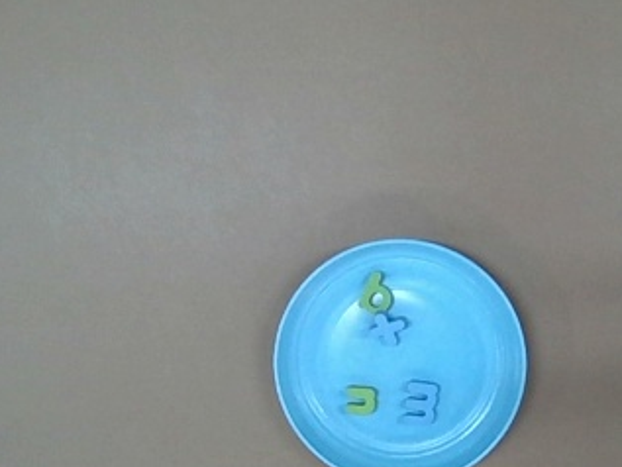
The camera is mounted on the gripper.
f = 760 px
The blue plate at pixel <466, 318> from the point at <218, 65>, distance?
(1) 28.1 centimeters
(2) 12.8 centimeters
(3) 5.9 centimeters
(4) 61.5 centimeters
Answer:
(1)
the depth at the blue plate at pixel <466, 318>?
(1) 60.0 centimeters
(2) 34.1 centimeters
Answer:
(1)
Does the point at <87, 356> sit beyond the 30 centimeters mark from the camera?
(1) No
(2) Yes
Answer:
(2)
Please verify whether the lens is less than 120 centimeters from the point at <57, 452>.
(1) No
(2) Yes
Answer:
(2)
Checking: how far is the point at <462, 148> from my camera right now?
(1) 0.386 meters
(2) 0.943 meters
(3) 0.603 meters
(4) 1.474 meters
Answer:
(3)
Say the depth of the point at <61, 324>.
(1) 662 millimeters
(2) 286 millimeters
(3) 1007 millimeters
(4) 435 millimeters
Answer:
(1)
